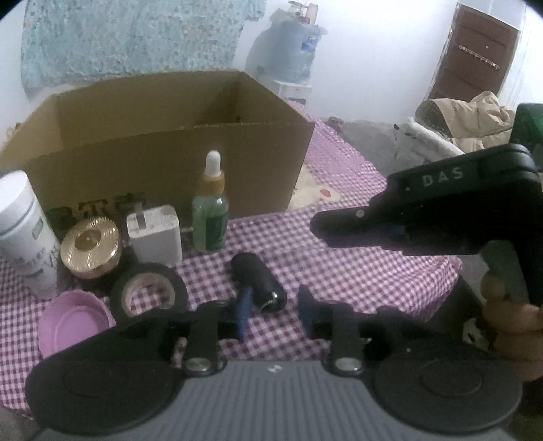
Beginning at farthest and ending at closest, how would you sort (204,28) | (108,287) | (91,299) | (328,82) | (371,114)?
(371,114), (328,82), (204,28), (108,287), (91,299)

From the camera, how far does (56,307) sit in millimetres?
148

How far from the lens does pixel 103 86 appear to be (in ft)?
0.859

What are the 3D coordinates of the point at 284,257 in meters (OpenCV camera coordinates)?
(0.013, 0.018, 0.254)

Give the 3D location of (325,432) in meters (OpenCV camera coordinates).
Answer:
(0.011, 0.039, 0.040)

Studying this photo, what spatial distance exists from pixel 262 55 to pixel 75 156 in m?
1.549

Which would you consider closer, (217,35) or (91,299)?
(91,299)

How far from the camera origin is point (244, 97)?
1.104ft

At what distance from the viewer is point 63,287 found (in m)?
0.169

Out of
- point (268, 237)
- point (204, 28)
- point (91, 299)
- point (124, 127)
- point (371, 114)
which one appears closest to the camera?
point (91, 299)

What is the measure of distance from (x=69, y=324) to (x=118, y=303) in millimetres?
54

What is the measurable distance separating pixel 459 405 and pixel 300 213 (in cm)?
27.4

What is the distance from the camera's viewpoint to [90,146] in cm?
14.2

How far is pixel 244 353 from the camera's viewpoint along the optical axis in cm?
18.3

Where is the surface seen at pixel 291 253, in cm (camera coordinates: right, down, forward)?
(2.1, 1.5, 25.9)

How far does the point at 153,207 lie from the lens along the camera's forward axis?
211 millimetres

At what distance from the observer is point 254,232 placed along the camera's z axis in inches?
10.56

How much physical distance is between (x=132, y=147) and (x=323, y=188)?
25.9 cm

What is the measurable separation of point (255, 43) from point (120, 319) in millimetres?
1599

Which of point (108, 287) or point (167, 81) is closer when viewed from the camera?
point (108, 287)

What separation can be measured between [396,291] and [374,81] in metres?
2.149

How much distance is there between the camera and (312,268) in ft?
0.825

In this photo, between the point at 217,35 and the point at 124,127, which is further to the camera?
the point at 217,35
